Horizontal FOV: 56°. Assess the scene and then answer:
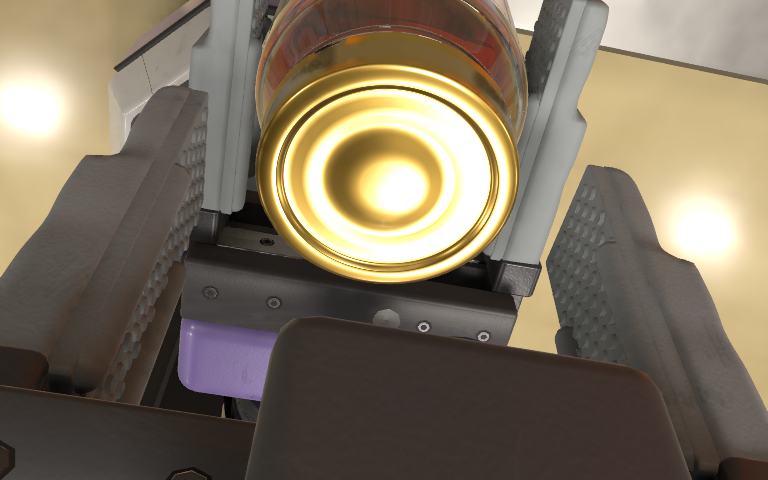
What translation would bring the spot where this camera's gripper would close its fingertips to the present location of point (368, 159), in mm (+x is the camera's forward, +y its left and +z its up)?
(-4, 5, 5)

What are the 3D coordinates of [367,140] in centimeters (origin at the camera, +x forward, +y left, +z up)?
(15.2, 0.3, 2.1)

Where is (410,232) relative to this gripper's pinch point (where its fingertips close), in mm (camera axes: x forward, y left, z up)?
(9, -5, -11)

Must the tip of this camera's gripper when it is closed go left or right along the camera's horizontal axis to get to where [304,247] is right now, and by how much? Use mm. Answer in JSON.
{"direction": "left", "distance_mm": 20}

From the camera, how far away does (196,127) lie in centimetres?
13.9

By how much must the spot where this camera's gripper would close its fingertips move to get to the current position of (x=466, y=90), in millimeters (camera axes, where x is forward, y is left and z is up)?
(-14, -15, 17)

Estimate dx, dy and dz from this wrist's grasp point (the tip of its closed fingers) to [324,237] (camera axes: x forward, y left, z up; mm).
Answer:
(10, 15, -12)

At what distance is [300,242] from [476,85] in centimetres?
5.4

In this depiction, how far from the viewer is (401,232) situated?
16.7 centimetres

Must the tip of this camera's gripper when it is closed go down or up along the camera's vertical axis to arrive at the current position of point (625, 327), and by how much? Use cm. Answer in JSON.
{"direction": "down", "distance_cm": 2.6}

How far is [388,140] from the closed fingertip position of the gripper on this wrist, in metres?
0.010

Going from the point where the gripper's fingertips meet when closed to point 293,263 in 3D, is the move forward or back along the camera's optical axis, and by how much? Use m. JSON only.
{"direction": "forward", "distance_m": 0.049}

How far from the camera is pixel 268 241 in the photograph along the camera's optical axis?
21.4 centimetres

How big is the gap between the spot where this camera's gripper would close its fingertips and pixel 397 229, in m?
0.013

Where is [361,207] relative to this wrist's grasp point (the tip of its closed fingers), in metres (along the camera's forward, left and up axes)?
(0.004, 0.006, -0.005)

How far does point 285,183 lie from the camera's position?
6.27 inches

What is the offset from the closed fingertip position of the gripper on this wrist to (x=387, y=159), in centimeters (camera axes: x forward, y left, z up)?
(-0.4, 0.1, 0.5)

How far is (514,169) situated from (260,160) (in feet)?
0.177

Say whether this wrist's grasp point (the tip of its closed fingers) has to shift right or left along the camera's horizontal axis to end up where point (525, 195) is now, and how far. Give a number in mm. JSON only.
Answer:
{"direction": "right", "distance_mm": 37}

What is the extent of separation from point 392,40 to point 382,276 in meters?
0.055
